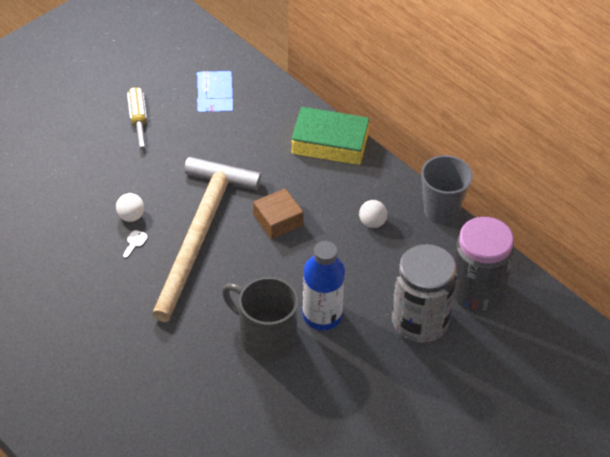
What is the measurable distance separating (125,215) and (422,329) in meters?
0.461

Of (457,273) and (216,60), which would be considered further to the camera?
(216,60)

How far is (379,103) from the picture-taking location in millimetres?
2859

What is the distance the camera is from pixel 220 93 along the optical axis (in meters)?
2.302

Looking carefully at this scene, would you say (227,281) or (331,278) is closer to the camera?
(331,278)

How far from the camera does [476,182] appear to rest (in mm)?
2757

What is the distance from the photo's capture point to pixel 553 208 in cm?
262.0

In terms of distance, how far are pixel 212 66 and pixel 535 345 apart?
0.704 meters

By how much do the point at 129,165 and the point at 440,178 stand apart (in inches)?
18.25

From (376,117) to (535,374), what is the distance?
1.022 metres

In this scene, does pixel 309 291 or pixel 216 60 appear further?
pixel 216 60

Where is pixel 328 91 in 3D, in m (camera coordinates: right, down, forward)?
(0.047, -0.276, 2.979)

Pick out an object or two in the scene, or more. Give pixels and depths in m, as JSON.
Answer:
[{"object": "bottle", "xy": [323, 288], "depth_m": 1.944}, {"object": "hammer", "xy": [200, 225], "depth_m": 2.100}]

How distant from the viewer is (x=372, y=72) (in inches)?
111.11

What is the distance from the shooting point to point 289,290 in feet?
6.452

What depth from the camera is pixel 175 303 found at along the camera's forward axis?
202.5 cm

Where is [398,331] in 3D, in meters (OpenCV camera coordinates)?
(0.128, 0.140, 2.008)

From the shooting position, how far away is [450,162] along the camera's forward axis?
212.3 centimetres
